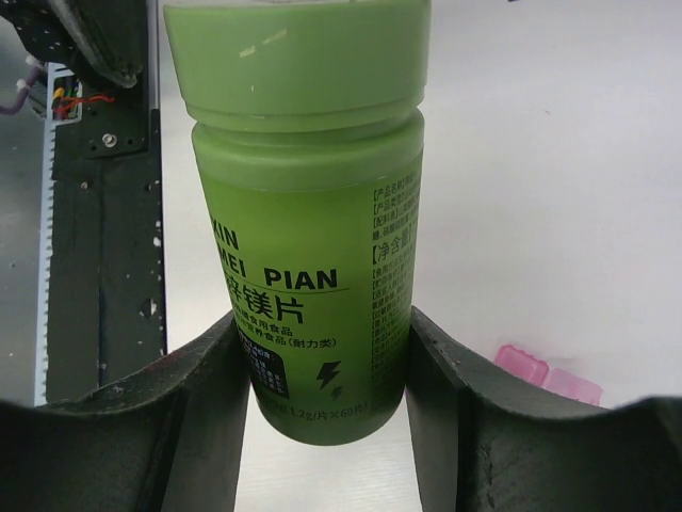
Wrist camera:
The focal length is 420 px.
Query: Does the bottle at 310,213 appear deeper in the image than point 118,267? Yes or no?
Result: no
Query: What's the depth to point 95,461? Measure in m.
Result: approx. 0.052 meters
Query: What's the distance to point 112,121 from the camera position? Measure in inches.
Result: approx. 17.1 inches
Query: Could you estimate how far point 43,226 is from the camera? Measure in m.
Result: approx. 0.426 meters
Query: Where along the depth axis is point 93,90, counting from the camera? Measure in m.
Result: approx. 0.440 meters
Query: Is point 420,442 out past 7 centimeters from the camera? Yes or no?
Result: yes
